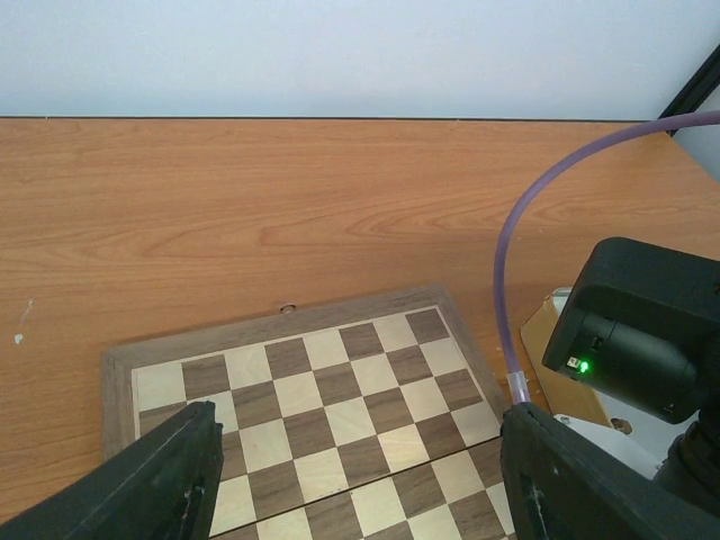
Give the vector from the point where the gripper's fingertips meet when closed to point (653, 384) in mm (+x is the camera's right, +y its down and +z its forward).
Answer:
(120, 11, 83)

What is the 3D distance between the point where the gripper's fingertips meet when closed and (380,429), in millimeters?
237

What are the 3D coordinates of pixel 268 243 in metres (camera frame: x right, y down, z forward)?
(-0.087, -0.027, 0.437)

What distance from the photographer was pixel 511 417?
0.090 meters

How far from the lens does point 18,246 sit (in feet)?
1.260

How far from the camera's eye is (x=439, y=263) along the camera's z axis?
46.0cm

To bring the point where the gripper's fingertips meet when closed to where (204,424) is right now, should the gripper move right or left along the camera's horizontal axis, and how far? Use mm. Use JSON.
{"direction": "left", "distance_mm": 31}

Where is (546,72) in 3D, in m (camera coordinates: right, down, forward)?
(0.279, -0.292, 0.642)

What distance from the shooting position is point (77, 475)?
0.287m

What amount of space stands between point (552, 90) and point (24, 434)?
758mm

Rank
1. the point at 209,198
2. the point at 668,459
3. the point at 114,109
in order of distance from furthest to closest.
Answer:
1. the point at 114,109
2. the point at 209,198
3. the point at 668,459

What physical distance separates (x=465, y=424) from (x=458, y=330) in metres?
0.083

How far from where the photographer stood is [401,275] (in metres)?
0.442

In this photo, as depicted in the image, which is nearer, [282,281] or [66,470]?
[66,470]

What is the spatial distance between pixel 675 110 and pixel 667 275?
2.555 ft

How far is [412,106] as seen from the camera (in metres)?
0.633

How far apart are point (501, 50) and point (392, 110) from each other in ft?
0.544

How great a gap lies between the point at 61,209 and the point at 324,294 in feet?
0.871

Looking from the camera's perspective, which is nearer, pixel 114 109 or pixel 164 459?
pixel 164 459

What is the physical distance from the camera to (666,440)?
379 mm

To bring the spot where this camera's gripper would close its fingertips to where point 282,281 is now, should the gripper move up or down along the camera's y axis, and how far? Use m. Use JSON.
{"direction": "up", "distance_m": 0.025}

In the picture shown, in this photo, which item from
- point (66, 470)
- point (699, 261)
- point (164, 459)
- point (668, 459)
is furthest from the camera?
point (66, 470)

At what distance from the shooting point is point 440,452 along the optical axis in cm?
31.5

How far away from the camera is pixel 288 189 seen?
0.488 meters

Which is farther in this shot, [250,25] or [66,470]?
[250,25]

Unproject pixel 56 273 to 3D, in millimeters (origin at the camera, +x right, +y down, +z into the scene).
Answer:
(-258, 2, 374)

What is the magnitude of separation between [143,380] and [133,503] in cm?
27.9
